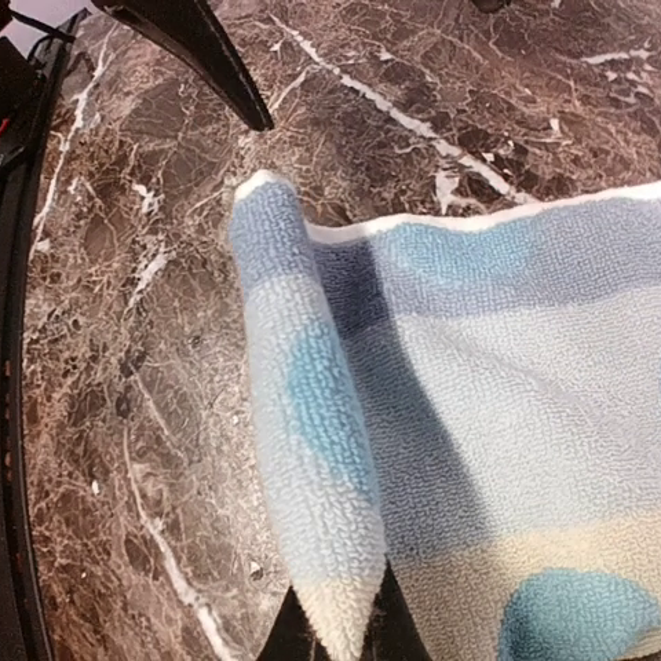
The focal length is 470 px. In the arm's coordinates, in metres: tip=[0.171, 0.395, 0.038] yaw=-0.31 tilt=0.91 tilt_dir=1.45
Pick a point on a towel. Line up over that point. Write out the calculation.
Towel: pixel (526, 406)
Where the gripper would land: (342, 571)
Gap right in the picture ≈ 0.043 m
Gap up in the picture ≈ 0.036 m
Picture right, in the arm's axes = (cos(yaw), sin(yaw)) = (cos(-0.31), sin(-0.31)) = (0.952, -0.305)
Picture up, in the arm's axes = (-sin(yaw), cos(yaw)) = (0.305, 0.952)
Move = gap right × picture right + gap up × picture up = 0.043 × (0.952, -0.305) + 0.036 × (0.305, 0.952) = (0.052, 0.021) m
New position = tip + move = (0.171, 0.395) + (0.052, 0.021) = (0.223, 0.416) m
Length of the move = √(0.052² + 0.021²) = 0.056 m
Lined up already (within 0.02 m)? 0.056 ≥ 0.02, so no
